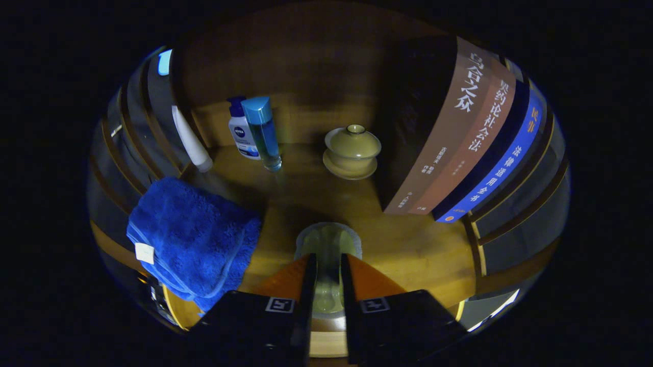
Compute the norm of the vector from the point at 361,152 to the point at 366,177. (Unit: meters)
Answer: About 0.051 meters.
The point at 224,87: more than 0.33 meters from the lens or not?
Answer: No.
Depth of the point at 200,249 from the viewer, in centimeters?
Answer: That's 11.9 centimeters.
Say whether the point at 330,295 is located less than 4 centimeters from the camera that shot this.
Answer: No.
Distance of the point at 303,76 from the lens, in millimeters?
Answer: Estimated at 184 millimeters.
